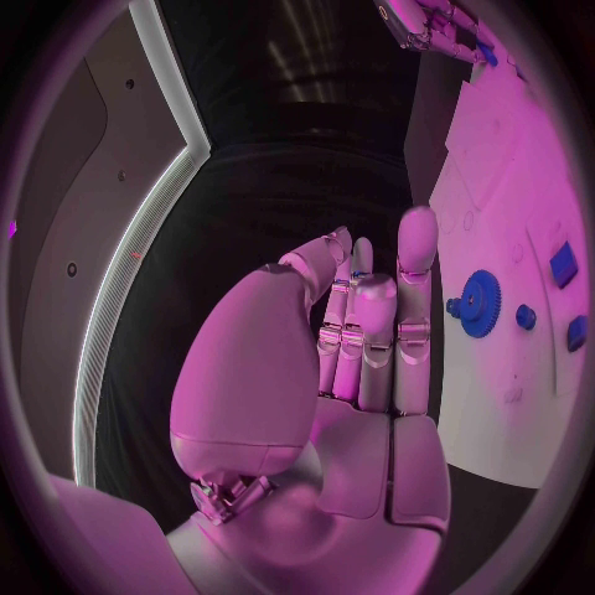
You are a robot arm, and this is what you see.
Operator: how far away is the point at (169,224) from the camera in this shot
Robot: About 90.3 centimetres
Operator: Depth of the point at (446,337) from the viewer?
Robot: About 19.6 centimetres
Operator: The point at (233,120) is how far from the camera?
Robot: About 95.8 centimetres
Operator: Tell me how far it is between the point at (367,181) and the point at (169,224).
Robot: About 125.8 centimetres
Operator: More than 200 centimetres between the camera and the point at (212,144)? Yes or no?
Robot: No
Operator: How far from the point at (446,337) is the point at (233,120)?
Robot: About 155.2 centimetres
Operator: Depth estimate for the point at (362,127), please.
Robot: About 81.3 centimetres
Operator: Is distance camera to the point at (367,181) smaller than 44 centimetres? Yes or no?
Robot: No
